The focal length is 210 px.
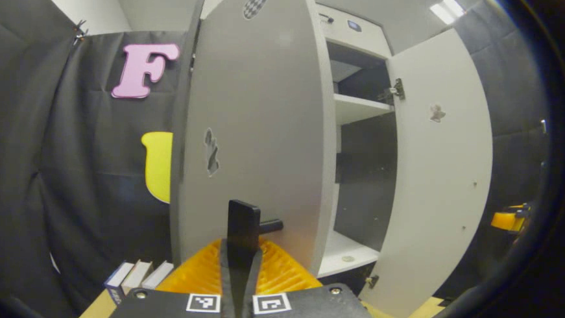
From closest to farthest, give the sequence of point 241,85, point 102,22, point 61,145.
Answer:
point 241,85 → point 61,145 → point 102,22

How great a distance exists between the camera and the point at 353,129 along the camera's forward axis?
2.317ft

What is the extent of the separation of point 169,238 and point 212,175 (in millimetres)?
705

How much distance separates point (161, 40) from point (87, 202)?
931 millimetres

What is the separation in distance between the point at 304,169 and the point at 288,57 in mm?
101

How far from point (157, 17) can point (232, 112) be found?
8.341ft

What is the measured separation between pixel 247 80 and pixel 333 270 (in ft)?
1.784

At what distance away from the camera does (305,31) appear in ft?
0.443

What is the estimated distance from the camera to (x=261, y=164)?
17.3 cm

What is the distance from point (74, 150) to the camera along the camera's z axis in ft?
1.707

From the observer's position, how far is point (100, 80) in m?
0.588

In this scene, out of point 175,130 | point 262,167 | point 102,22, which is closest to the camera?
point 262,167

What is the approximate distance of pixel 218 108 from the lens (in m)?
0.233

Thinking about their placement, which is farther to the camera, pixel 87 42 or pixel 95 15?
pixel 95 15

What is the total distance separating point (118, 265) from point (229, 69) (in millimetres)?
1012

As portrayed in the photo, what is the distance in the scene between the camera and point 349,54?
48.2cm

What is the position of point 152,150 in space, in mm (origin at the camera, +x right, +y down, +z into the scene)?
(-498, -27, 689)

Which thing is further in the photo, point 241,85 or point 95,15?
point 95,15

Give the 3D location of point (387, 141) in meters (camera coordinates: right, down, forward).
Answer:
(0.309, -0.047, 0.548)

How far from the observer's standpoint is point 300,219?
0.138 meters

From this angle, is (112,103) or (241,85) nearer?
(241,85)

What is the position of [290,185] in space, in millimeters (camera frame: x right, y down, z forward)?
(6, 22, 147)

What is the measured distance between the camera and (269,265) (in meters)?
0.110
